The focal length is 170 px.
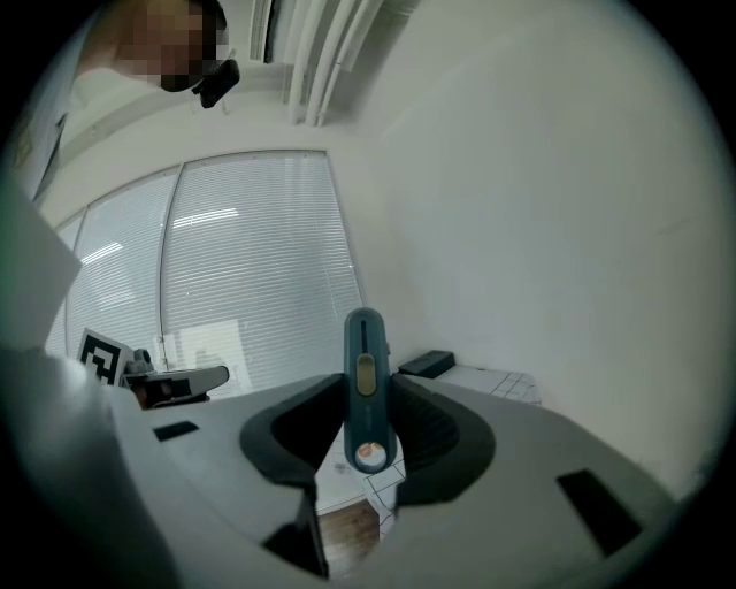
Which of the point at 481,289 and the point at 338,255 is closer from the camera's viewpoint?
the point at 481,289

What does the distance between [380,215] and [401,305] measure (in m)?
0.591

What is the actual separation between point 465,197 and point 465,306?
0.439m

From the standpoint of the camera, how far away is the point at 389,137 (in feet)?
2.808

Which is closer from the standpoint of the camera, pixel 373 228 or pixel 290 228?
pixel 290 228

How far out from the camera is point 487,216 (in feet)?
1.686

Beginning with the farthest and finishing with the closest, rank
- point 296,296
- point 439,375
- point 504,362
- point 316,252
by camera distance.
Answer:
point 316,252
point 296,296
point 439,375
point 504,362

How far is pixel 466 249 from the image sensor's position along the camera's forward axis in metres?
0.621

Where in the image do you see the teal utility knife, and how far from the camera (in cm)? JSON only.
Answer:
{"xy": [365, 385], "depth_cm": 10.3}

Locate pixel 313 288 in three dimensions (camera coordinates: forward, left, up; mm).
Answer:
(877, 287, 21)

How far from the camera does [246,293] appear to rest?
29.69 inches

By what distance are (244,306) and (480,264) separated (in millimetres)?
1047

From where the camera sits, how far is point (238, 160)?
0.843 metres

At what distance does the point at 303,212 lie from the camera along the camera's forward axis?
0.939 metres

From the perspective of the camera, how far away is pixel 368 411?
9.6 centimetres

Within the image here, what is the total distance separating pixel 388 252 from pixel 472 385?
80.5cm

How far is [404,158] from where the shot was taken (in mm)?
802

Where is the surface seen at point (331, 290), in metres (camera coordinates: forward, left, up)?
(0.907, 0.195, 0.010)
